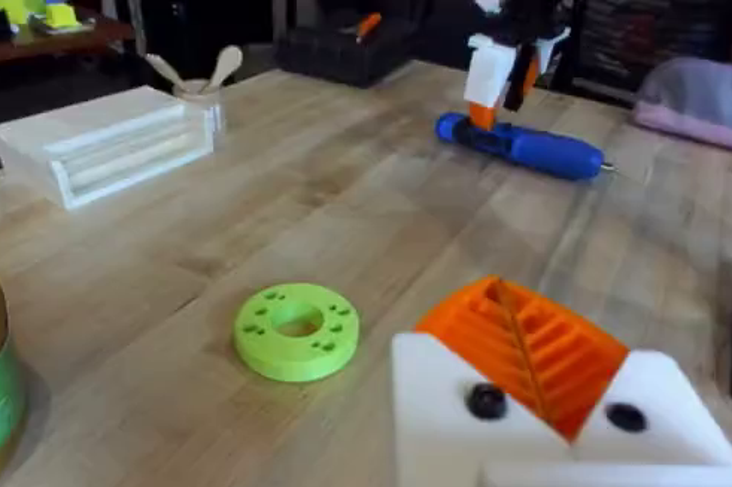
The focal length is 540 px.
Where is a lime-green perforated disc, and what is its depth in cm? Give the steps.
Location: (297, 320)
Edges: (234, 332), (358, 332)
Size in the image = 358 - 234 = 124 px
Actual size ≈ 8.8 cm
Depth = focal length × actual size / size in the image = 540 × 8.8 / 124 = 38.3 cm
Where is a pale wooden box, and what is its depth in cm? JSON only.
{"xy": [85, 149], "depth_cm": 55.2}
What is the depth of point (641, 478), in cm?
8.6
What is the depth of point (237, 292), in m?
0.448
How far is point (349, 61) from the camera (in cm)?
86.5
